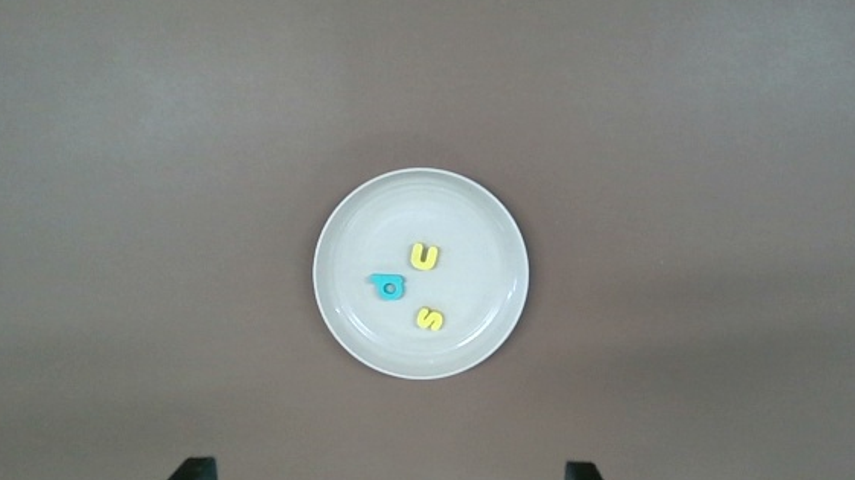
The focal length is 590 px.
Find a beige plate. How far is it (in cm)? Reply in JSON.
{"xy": [352, 326], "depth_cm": 56.6}
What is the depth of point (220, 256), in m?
0.569
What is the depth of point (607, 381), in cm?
58.0
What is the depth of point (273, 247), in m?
0.566
